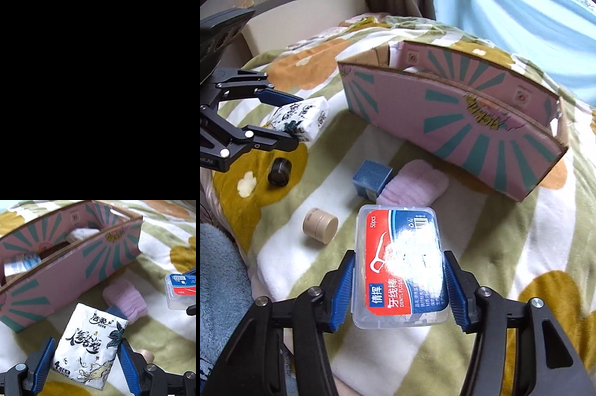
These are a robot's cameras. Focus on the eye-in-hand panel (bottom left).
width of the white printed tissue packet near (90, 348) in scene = 2 inches
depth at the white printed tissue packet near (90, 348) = 4 inches
